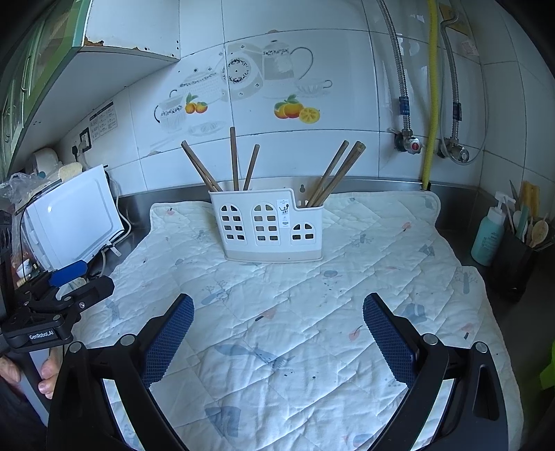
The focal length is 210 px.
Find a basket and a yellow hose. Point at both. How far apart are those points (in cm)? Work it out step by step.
Basket: pixel (263, 226), depth ≈ 36.3 cm
Yellow hose: pixel (428, 155), depth ≈ 37.5 cm
Gap in the image plane ≈ 40.9 cm
Depth gap = 37.5 - 36.3 = 1.2 cm
Straight-line distance = √(gap in the image plane² + depth gap²) = √(40.9² + 1.2²) = 40.9 cm
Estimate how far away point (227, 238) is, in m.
0.396
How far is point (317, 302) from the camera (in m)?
0.301
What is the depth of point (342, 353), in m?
0.222
